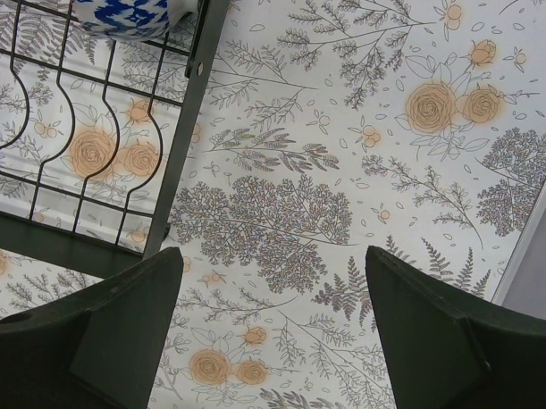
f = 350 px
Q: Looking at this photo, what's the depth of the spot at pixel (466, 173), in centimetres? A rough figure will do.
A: about 29 centimetres
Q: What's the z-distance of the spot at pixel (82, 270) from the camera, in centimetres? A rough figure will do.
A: about 24 centimetres
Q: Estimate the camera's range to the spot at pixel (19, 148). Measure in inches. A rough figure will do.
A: about 12 inches
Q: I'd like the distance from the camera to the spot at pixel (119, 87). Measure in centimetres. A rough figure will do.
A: about 26 centimetres
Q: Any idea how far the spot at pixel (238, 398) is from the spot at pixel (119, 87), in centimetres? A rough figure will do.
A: about 30 centimetres
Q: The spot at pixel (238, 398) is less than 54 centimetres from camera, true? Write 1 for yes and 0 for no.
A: 1
